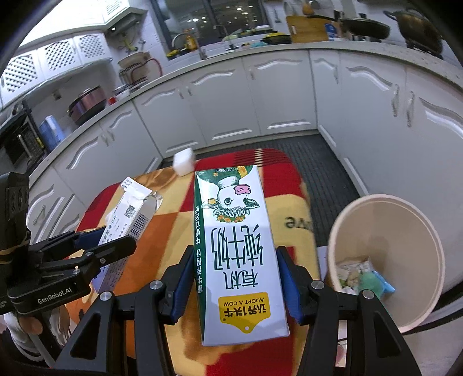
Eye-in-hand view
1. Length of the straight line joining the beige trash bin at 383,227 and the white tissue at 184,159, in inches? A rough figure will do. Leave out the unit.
18
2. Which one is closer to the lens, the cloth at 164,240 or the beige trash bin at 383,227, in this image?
cloth
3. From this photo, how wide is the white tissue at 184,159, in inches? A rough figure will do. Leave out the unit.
2
